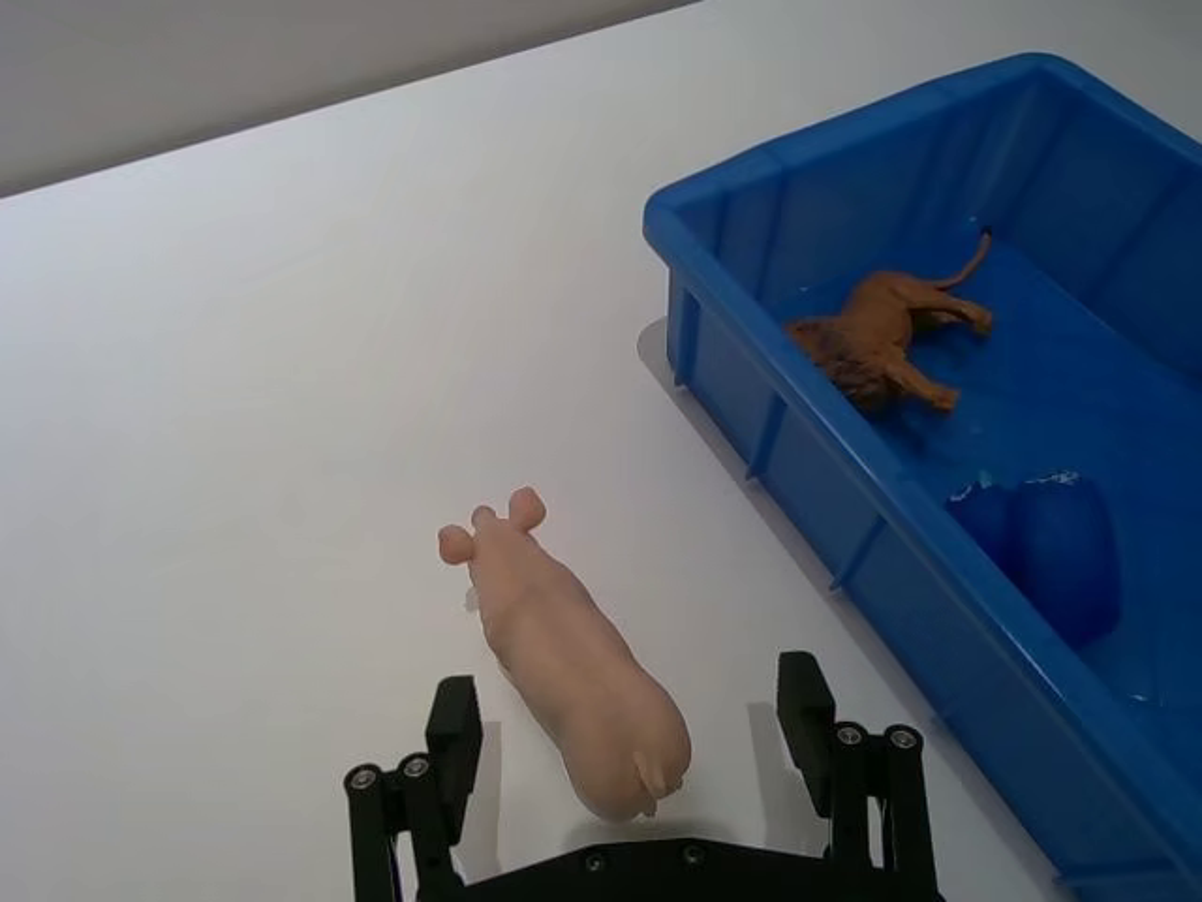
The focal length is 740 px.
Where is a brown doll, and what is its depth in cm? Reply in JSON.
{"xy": [620, 731], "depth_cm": 15.7}
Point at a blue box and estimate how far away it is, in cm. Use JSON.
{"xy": [1017, 145], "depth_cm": 28.5}
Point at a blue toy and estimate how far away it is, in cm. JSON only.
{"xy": [1045, 530], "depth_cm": 19.9}
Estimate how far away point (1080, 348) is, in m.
0.278
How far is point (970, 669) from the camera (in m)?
0.179
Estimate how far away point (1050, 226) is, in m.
0.289
